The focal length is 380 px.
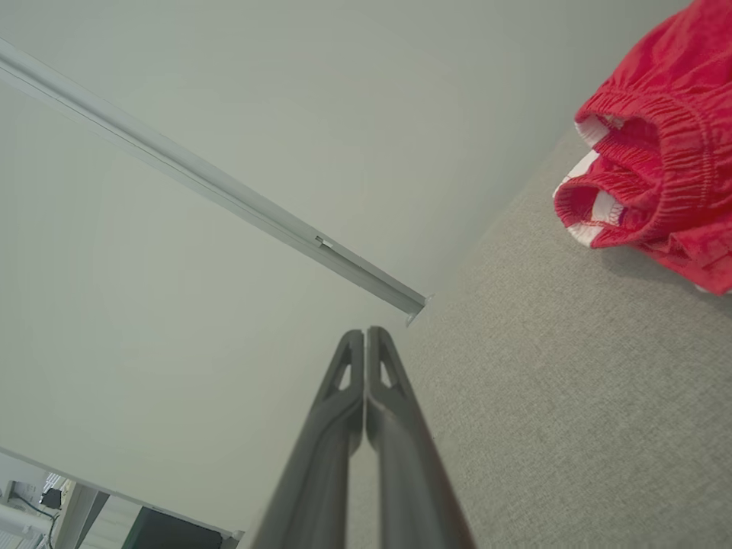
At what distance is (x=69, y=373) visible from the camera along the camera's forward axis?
89.1cm

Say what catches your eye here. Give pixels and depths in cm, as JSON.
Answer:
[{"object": "garment", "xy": [717, 145], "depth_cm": 15.5}]

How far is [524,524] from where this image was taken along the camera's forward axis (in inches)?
7.60

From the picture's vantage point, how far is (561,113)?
25.91 inches

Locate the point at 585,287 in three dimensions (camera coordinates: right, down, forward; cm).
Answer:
(14.6, 0.9, 25.3)

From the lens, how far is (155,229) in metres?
0.753

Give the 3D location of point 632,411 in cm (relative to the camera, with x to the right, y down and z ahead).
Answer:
(13.1, 6.7, 18.1)

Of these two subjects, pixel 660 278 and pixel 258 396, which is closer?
pixel 660 278

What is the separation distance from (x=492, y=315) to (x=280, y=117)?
522mm

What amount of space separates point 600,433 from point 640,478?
28mm

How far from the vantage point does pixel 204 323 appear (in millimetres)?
838

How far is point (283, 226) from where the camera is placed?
29.42 inches

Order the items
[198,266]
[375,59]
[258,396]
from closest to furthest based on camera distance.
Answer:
[375,59], [198,266], [258,396]

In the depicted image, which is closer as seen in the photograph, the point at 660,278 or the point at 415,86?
the point at 660,278

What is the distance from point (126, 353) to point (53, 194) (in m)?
0.376

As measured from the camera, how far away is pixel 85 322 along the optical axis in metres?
0.836

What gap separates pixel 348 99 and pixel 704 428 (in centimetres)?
63.8

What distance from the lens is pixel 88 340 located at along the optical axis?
2.802ft
